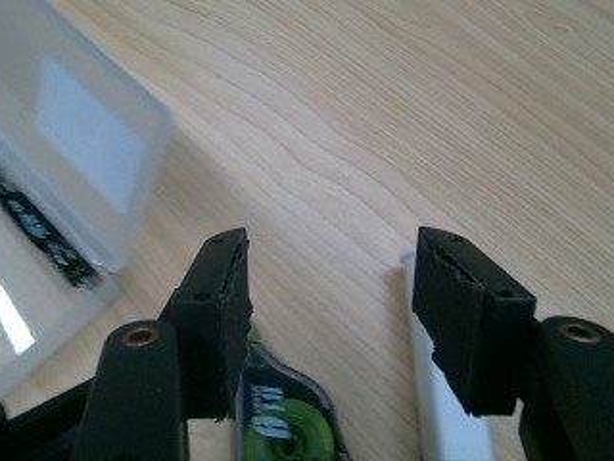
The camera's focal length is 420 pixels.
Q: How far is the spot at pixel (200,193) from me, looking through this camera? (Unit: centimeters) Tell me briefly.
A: 19.3 cm from the camera.
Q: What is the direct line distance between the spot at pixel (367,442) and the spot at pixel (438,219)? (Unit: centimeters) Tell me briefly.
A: ~10.3 cm
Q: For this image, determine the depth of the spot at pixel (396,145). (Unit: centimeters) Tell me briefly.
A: Somewhere near 21.5 cm.
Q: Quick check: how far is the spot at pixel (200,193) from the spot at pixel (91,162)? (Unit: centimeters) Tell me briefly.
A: About 5.4 cm apart.
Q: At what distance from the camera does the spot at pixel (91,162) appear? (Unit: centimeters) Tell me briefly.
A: That's 19.3 cm.
